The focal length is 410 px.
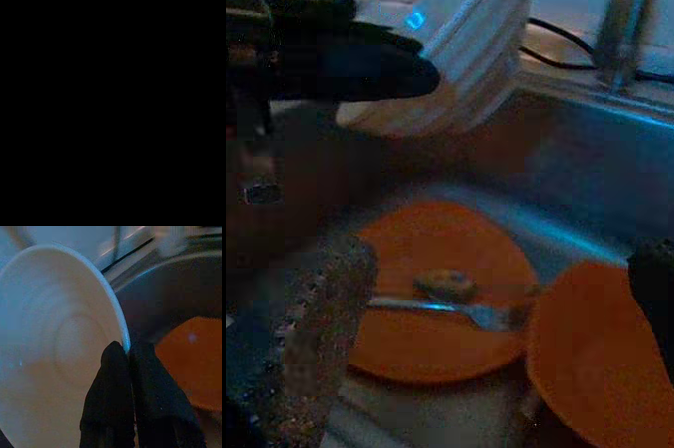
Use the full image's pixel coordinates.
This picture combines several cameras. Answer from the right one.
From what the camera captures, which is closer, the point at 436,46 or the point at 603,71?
the point at 436,46

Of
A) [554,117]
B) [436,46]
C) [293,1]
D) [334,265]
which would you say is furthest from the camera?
[293,1]

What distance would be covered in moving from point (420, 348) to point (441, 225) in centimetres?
15.1

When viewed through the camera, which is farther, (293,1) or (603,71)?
(293,1)

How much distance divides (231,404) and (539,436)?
29.8cm

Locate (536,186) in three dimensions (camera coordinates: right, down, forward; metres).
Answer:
(0.099, -0.044, 0.450)

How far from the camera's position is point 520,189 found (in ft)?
1.521

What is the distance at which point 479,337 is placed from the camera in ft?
1.186

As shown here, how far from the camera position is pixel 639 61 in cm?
41.3

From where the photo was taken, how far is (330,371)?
78 millimetres

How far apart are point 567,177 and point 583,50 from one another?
0.146 meters

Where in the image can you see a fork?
(446, 308)

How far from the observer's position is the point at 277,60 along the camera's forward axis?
160 mm

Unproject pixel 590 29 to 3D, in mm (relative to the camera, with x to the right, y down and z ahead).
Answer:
(155, -215, 423)

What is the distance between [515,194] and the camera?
0.468 metres

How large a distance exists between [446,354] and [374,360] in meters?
0.061

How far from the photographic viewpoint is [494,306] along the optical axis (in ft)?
1.268

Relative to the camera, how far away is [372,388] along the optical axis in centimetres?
33.4
